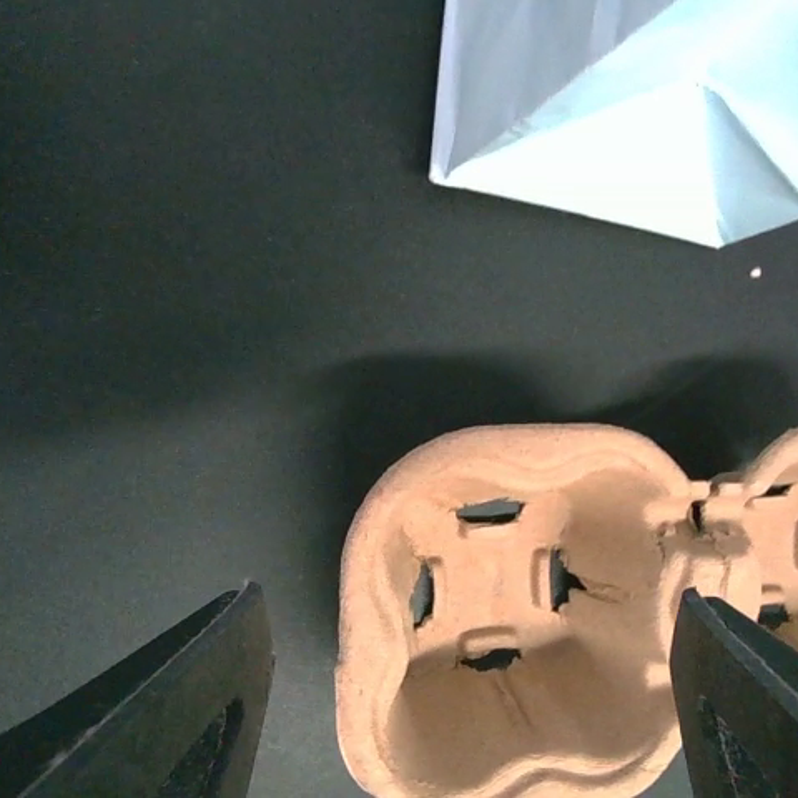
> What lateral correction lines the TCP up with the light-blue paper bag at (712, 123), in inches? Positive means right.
2.6
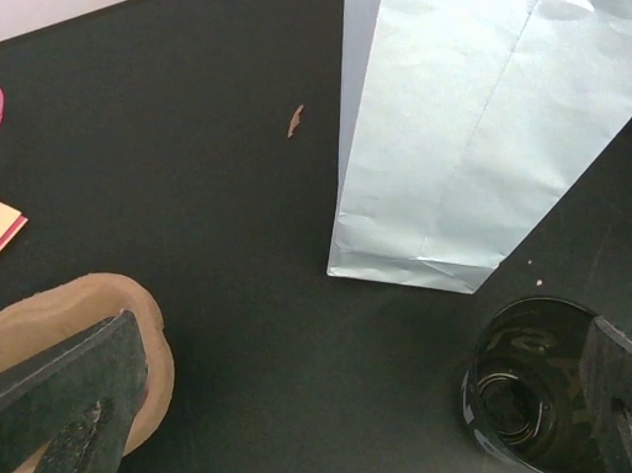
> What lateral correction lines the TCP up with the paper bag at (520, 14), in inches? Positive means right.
2.2
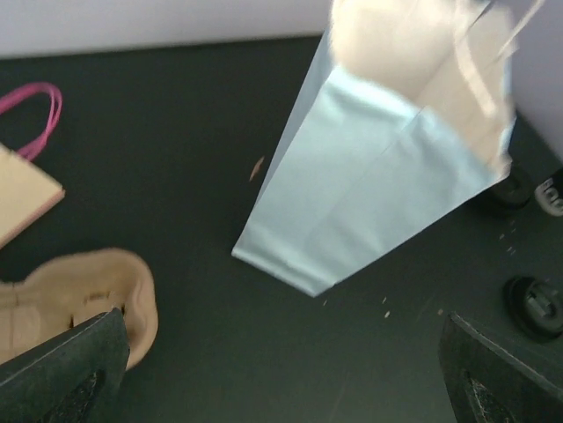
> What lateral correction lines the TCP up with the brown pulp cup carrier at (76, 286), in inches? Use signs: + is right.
-7.5
